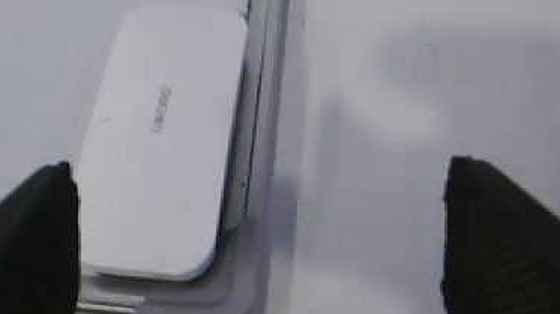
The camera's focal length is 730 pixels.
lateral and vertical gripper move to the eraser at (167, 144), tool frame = left: 0.035 metres, down: 0.088 metres
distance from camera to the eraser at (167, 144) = 0.305 metres
